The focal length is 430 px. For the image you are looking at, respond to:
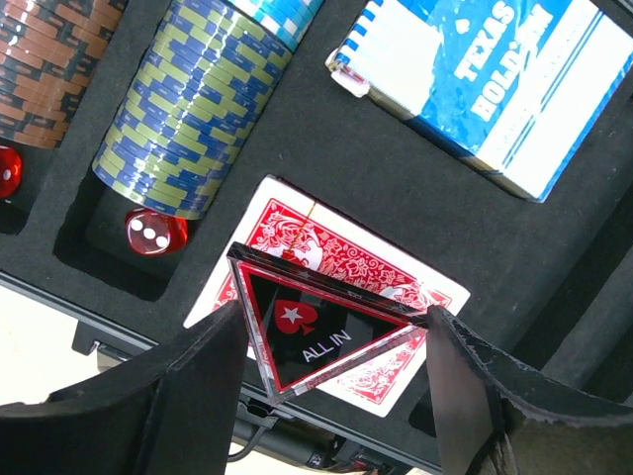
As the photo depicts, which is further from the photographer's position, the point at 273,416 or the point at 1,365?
the point at 1,365

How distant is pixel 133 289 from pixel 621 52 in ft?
0.654

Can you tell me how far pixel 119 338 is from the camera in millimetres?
171

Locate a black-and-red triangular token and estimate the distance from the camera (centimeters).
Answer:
(316, 334), 15.0 centimeters

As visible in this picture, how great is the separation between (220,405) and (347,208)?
0.262 ft

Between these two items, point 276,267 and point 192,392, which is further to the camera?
point 276,267

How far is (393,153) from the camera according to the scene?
0.155 metres

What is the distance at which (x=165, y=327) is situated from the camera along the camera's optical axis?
0.169m

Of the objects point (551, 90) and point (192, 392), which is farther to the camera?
point (551, 90)

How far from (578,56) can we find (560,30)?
1.1 centimetres

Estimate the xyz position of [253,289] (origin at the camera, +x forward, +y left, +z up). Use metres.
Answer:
(0.143, 0.020, -0.017)

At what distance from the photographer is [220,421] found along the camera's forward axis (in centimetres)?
11.4

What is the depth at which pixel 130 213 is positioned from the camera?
16.6 cm

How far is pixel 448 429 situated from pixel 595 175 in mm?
144

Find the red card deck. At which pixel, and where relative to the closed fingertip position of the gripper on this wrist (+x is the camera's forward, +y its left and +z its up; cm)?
(330,237), offset (0.8, 0.2, 2.5)

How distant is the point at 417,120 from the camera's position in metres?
0.146

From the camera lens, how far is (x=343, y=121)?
0.151 m

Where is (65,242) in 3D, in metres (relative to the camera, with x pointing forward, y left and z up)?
(0.169, 0.093, -0.002)

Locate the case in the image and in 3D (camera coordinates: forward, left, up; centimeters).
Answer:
(548, 246), at (18.8, -10.8, -0.4)

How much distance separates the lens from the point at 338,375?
0.514ft
